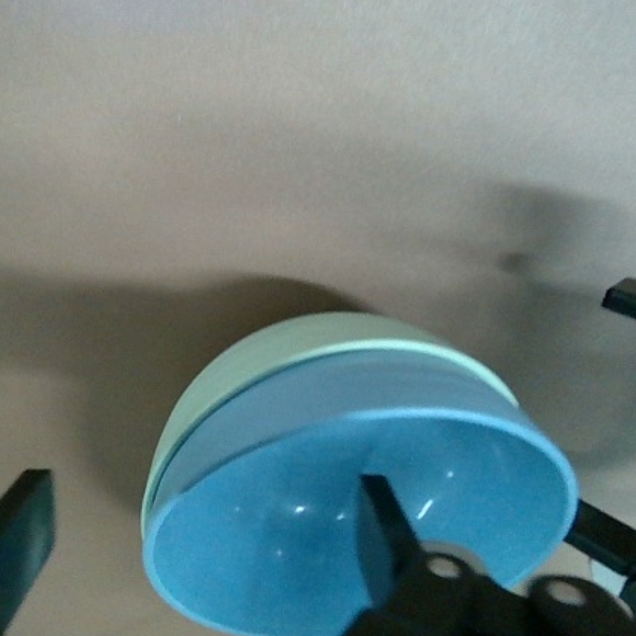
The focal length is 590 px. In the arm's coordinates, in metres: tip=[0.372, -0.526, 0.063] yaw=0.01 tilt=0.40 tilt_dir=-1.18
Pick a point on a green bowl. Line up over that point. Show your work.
Green bowl: pixel (253, 375)
Spot straight below the gripper: (186, 375)
Gap right in the image ≈ 0.016 m
Gap up in the image ≈ 0.035 m
Image right, in the arm's axes = (cos(yaw), sin(yaw)) = (cos(0.01), sin(0.01)) = (1.000, 0.010)
Image up, in the arm's axes = (-sin(yaw), cos(yaw)) = (-0.010, 1.000)
Move = gap right × image right + gap up × image up = 0.016 × (1.000, 0.010) + 0.035 × (-0.010, 1.000) = (0.016, 0.035) m
New position = tip + move = (0.372, -0.526) + (0.016, 0.035) = (0.388, -0.491) m
Length of the move = √(0.016² + 0.035²) = 0.038 m
Already lined up (within 0.02 m)? 0.038 ≥ 0.02, so no
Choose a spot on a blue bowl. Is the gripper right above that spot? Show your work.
Blue bowl: pixel (268, 541)
Spot straight below the gripper: (186, 375)
Gap right in the image ≈ 0.025 m
Gap up in the image ≈ -0.054 m
Image right, in the arm's axes = (cos(yaw), sin(yaw)) = (cos(0.01), sin(0.01)) = (1.000, 0.010)
Image up, in the arm's axes = (-sin(yaw), cos(yaw)) = (-0.010, 1.000)
Move = gap right × image right + gap up × image up = 0.025 × (1.000, 0.010) + (-0.054) × (-0.010, 1.000) = (0.026, -0.054) m
New position = tip + move = (0.372, -0.526) + (0.026, -0.054) = (0.398, -0.580) m
Length of the move = √(0.026² + (-0.054)²) = 0.060 m
Lined up (within 0.02 m)? 0.060 ≥ 0.02, so no
